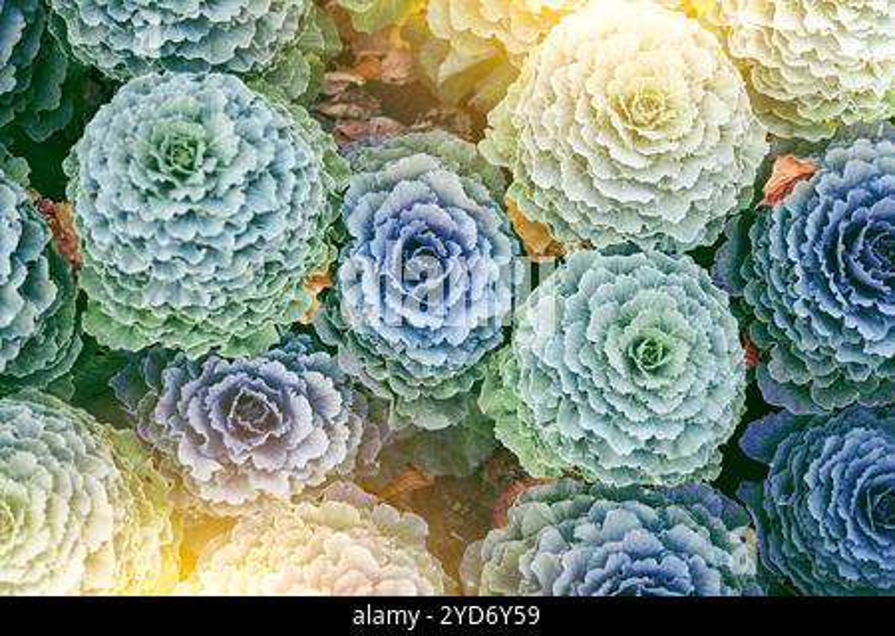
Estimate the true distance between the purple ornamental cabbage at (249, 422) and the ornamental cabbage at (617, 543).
The distance is about 0.41 m.
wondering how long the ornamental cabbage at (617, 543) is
Around 0.29 m long.
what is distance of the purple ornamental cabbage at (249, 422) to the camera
It's about 1.84 m away.
